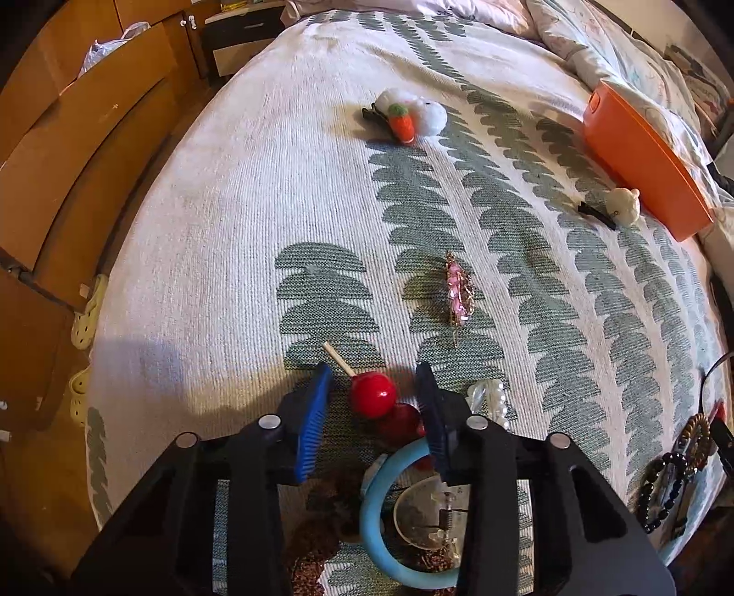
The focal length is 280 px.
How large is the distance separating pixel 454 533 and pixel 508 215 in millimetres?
179

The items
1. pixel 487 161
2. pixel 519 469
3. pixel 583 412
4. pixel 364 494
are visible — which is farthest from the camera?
pixel 487 161

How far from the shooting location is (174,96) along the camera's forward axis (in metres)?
0.675

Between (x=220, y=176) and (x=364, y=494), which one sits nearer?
(x=364, y=494)

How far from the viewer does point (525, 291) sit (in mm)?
146

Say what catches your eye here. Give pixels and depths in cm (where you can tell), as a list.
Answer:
- red ball hair stick (371,394): 10.4 cm
- blue ring (374,499)
- bed (221,238): 14.1 cm
- pearl clip (488,396): 12.3 cm

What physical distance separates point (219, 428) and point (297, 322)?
0.207ft

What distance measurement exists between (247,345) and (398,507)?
0.309 ft

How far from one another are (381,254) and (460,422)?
97 mm

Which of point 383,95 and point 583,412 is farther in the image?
point 383,95

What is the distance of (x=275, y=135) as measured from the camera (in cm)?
17.7

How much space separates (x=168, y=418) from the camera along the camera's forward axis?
0.105 metres

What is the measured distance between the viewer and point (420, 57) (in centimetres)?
28.7

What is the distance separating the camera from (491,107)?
22.0 cm

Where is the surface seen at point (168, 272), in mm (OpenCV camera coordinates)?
(-119, -16, 137)

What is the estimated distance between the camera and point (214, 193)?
0.155 metres

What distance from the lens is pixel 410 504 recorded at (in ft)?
0.272

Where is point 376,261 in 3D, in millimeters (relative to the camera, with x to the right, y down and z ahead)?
(4, -20, 148)
